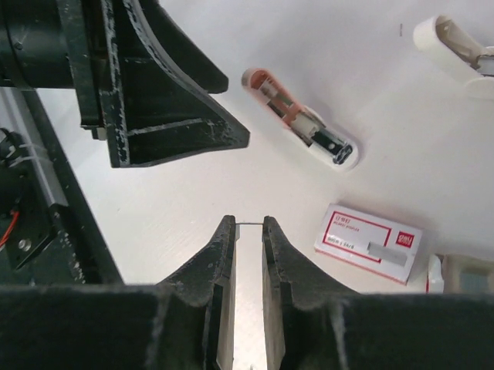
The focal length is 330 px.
- Let's figure out how wide the box at (370, 242) is. I need it in cm.
- 4 cm
- The box at (370, 242) is how far from the camera in cm?
- 23 cm
- how long the box at (370, 242) is in cm?
- 7 cm
